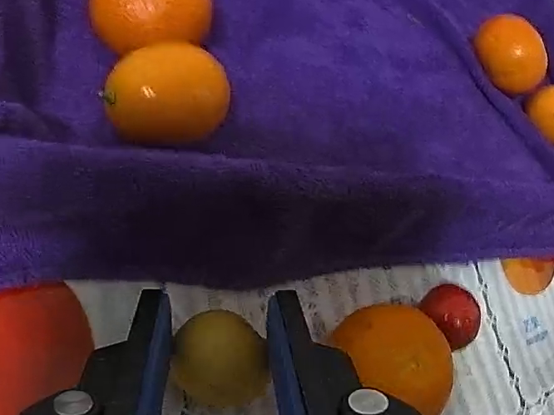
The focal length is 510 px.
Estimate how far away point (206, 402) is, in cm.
11.7
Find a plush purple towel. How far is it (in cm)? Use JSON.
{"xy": [367, 140], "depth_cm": 19.0}
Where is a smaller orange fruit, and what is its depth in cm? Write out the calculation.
Pixel: (168, 96)
Endpoints: (102, 93), (230, 93)
Span in the image = 230 - 102 = 128 px
Actual span ≈ 3.7 cm
Distance = focal length · actual span / span in the image = 510 · 3.7 / 128 = 14.7 cm
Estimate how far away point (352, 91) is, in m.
0.201
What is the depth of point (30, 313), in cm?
12.3
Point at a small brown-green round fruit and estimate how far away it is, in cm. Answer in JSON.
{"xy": [219, 362], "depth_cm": 11.2}
